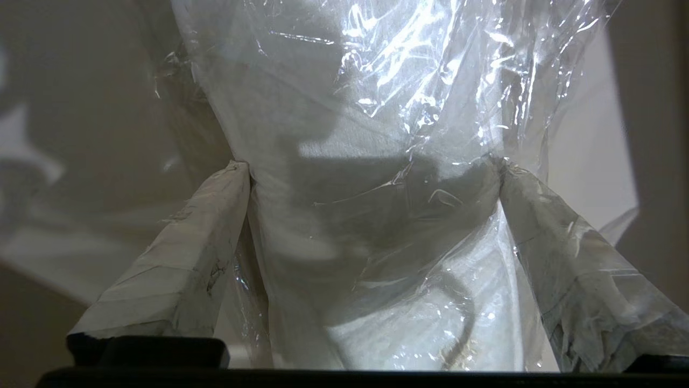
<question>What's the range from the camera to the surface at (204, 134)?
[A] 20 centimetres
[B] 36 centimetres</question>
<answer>[A]</answer>
